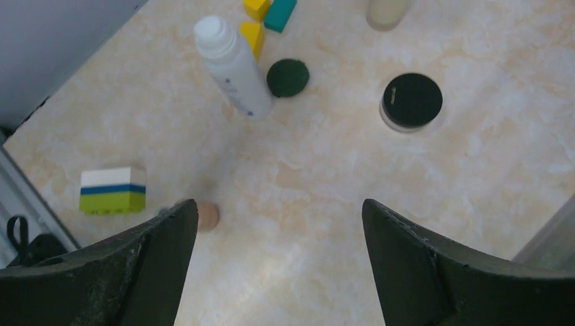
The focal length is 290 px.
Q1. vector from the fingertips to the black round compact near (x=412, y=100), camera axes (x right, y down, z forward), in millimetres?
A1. 139, -91, 168

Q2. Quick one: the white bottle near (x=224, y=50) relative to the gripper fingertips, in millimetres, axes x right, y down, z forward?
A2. -45, -109, 77

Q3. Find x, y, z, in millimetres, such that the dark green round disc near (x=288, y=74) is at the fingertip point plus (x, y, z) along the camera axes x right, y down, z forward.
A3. 5, -132, 212

